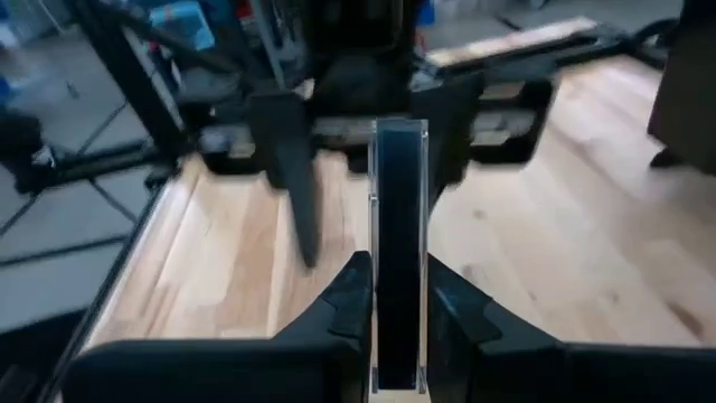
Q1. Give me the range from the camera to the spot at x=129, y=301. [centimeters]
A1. 37.5cm

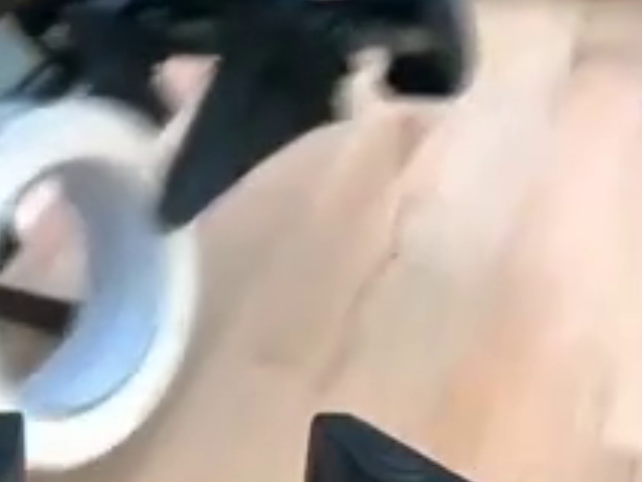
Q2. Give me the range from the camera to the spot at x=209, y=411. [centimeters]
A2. 37.2cm

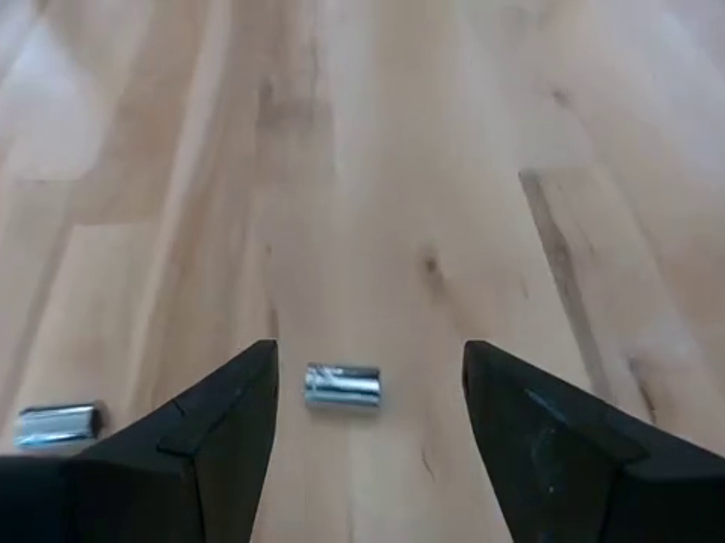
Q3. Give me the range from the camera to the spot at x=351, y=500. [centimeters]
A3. 16.1cm

